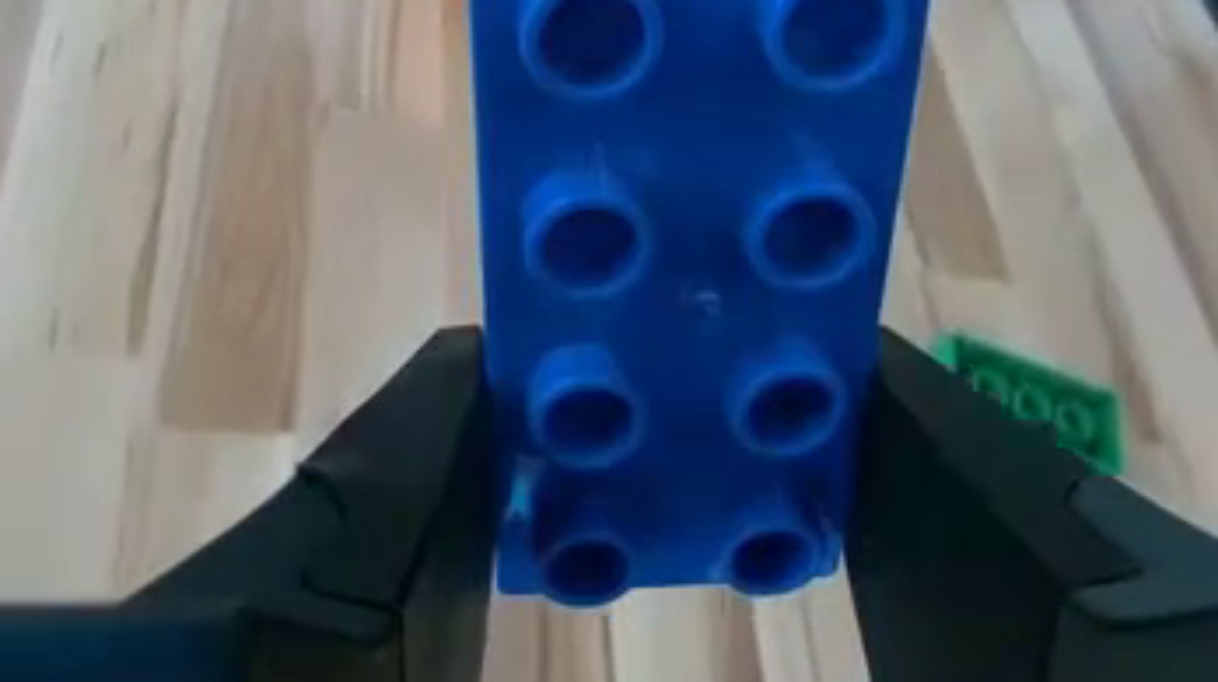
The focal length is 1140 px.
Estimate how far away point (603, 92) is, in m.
0.079
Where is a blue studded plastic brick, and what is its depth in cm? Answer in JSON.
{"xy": [694, 218], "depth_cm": 8.6}
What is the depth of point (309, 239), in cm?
35.6
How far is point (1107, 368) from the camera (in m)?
0.424
